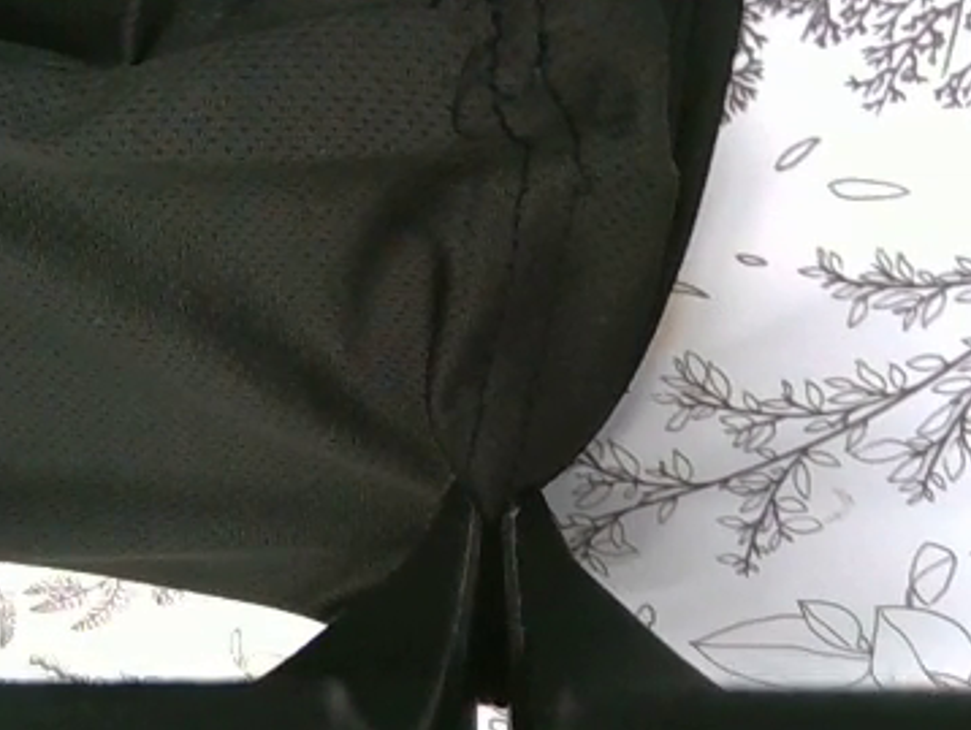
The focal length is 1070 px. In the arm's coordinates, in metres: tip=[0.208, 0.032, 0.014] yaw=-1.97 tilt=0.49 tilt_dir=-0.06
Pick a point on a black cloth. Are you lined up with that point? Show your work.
Black cloth: at (183, 107)
Going straight down, the gripper lands at: (500, 487)
Error right in the image ≈ -0.038 m
Error up in the image ≈ 0.054 m
Image right, in the arm's axes = (cos(yaw), sin(yaw)) = (cos(-1.97), sin(-1.97)) = (-0.389, -0.921)
Image up, in the arm's axes = (-sin(yaw), cos(yaw)) = (0.921, -0.389)
Move = error right × image right + error up × image up = -0.038 × (-0.389, -0.921) + 0.054 × (0.921, -0.389) = (0.065, 0.014) m
Target = tip + move = (0.208, 0.032) + (0.065, 0.014) = (0.273, 0.046) m
Distance to move = √(0.065² + 0.014²) = 0.066 m
Lined up (within 0.02 m)? 0.066 ≥ 0.02, so no
